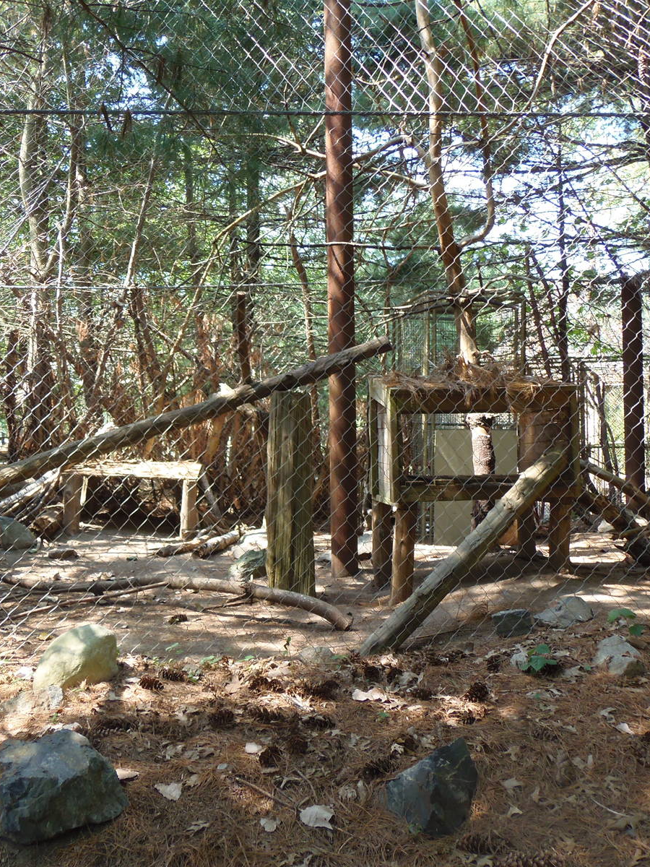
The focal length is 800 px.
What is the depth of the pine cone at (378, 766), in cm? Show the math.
Opposite edges: (360, 775), (396, 763)
Actual size ≈ 9.5 cm
Size in pixels = √((396 − 360)² + (775 − 763)²) = 38 px
Depth = focal length × actual size / size in pixels = 800 × 9.5 / 38 = 200.0 cm
